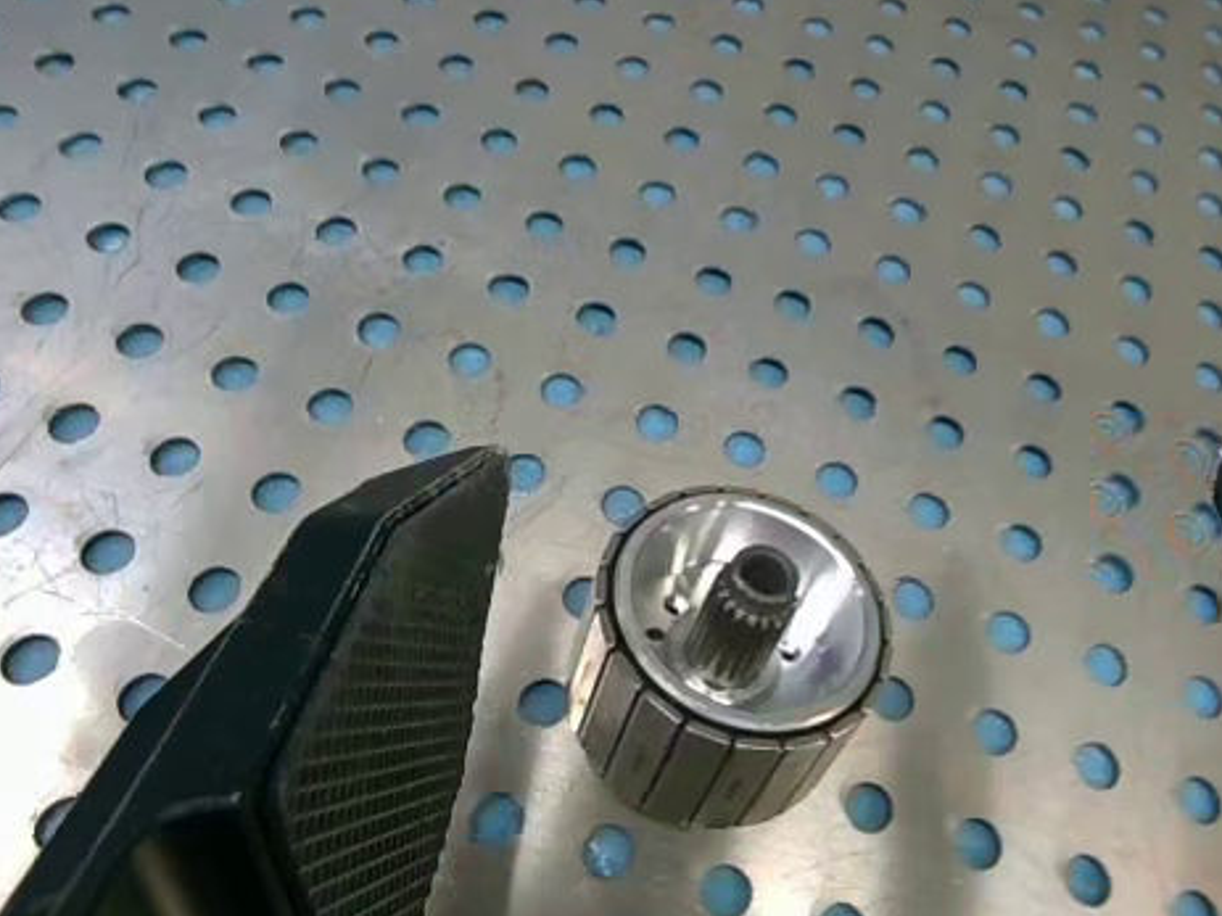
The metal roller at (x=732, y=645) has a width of 3.5 cm.
